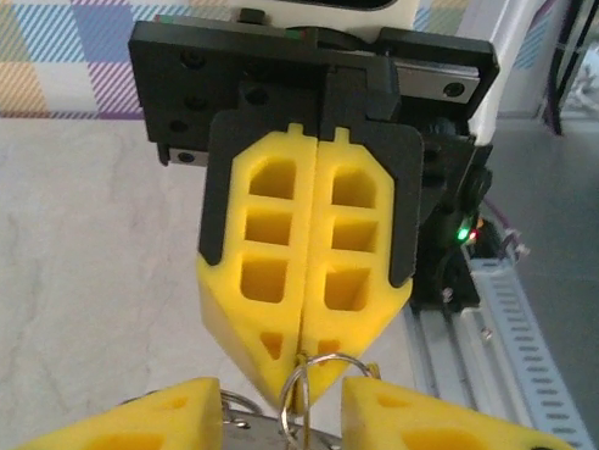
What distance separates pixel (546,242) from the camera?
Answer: 56.0cm
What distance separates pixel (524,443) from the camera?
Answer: 6.6cm
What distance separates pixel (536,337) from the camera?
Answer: 46.2cm
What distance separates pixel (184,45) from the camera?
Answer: 11.6cm
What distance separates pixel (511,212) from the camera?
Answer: 59.7cm
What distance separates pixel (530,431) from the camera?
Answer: 7.0cm
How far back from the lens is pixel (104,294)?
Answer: 48.2cm
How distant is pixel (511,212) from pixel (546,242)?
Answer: 5.6cm
